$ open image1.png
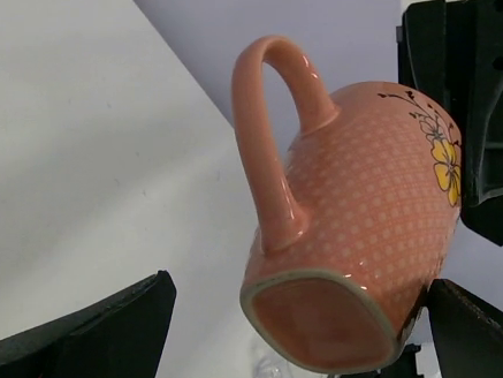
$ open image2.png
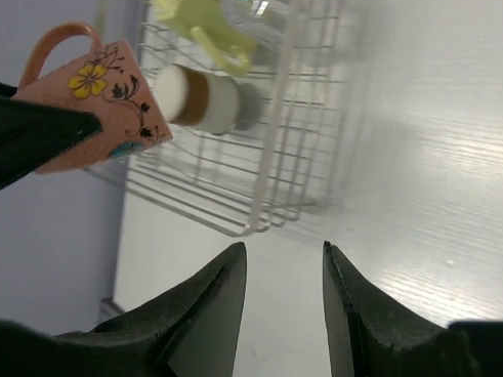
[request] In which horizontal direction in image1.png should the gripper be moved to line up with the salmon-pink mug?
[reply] right
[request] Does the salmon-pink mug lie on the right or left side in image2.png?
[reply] left
